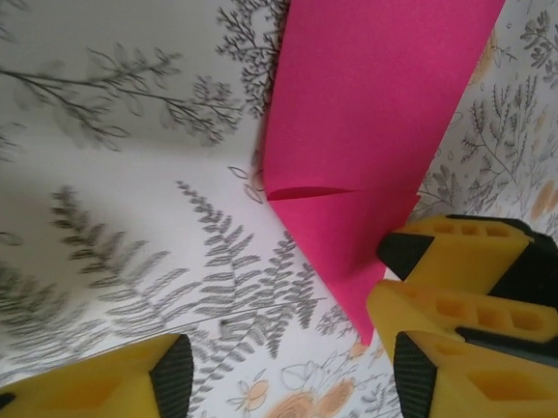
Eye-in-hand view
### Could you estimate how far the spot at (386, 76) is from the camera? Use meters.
0.134 meters

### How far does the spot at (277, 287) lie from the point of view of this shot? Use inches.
5.8 inches

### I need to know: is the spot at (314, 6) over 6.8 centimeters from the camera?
yes

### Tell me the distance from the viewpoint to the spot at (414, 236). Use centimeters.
17.4 centimeters

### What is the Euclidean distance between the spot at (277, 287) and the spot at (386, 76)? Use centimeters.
8.8 centimeters

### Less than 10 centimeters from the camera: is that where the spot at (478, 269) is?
no

